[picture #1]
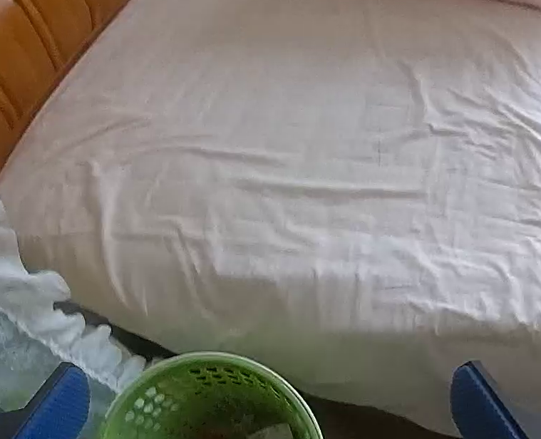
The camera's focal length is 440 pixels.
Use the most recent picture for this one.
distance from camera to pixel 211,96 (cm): 78.6
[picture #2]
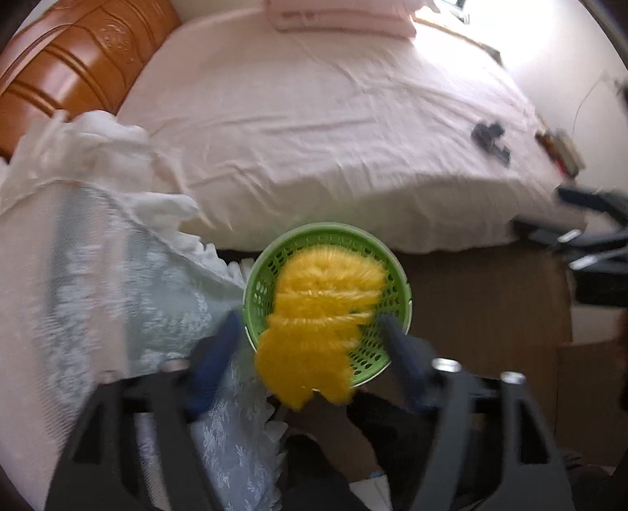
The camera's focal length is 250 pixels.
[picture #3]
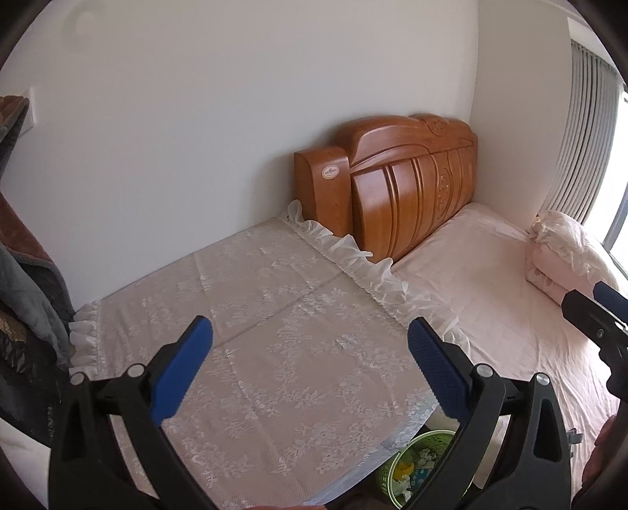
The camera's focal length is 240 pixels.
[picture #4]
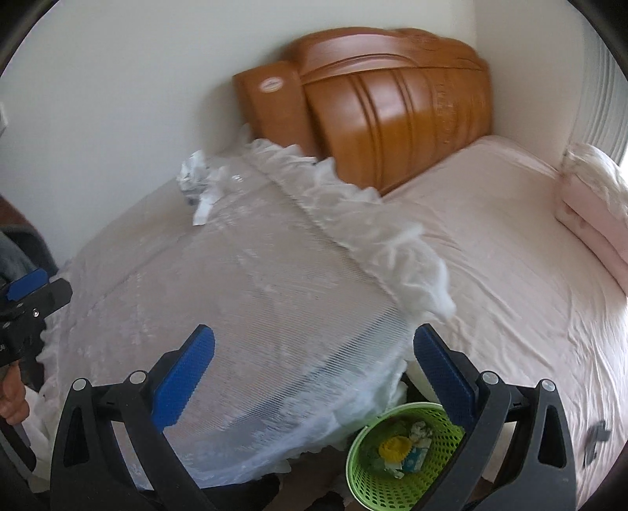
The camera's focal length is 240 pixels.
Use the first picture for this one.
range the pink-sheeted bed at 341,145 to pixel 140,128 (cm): 35.8
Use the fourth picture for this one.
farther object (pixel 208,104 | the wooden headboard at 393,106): wooden headboard at 393,106
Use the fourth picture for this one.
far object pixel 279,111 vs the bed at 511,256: bed at 511,256
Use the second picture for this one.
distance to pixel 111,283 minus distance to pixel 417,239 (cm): -44.3
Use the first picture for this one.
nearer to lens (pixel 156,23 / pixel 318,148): pixel 318,148
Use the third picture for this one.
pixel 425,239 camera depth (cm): 111.5
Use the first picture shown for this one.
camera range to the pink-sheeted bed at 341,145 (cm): 67.6
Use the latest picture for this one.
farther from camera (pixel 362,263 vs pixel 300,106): pixel 300,106
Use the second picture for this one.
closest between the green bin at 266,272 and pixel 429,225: green bin at 266,272
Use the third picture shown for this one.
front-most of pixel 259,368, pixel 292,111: pixel 259,368
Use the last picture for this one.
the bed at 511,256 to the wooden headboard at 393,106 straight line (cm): 60.3
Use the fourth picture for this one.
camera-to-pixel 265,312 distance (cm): 25.9
